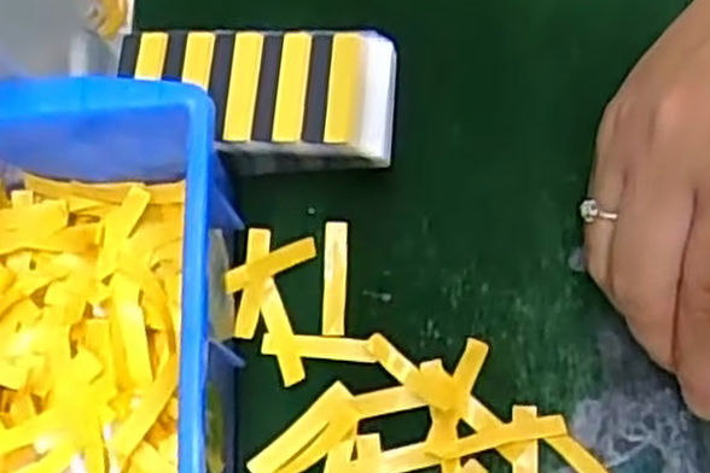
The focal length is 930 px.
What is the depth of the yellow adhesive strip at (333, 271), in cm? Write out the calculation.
Edges: (337, 221), (333, 336)
True size ~ 3.9 cm
Size in pixels = sqrt((337 - 333)**2 + (336 - 221)**2) = 115 px
Depth = focal length * true size / size in pixels = 930 * 3.9 / 115 = 31.5 cm
